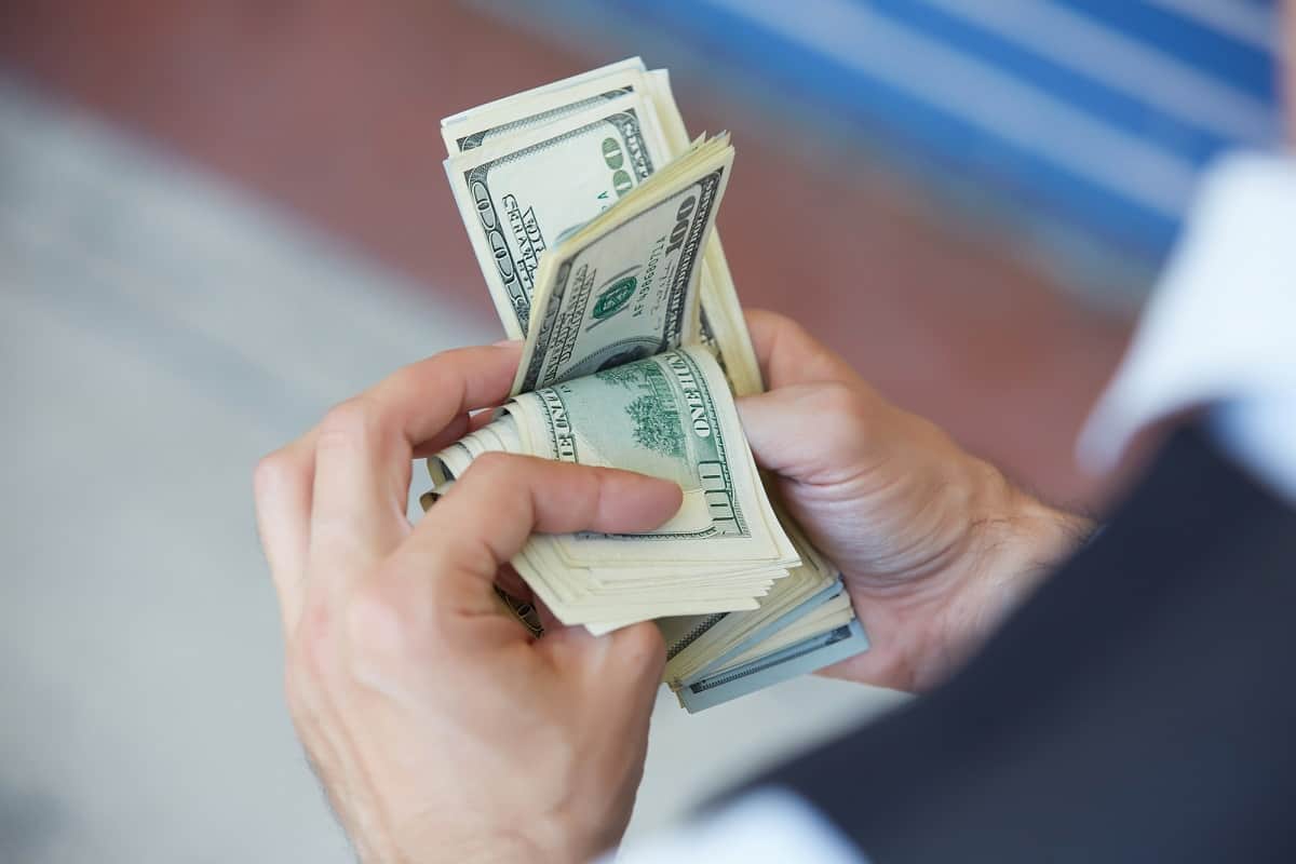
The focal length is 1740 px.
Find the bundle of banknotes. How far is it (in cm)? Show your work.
Pixel: (636, 378)
Opposite edges: (543, 89), (740, 694)
Apparent span = √((740 - 543)² + (694 - 89)²) = 636 px
True span ≈ 16.0 cm
Depth = focal length × true span / apparent span = 1740 × 16.0 / 636 = 43.8 cm
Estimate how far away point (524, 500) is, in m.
0.37
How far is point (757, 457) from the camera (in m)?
0.44
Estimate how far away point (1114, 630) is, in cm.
27.7
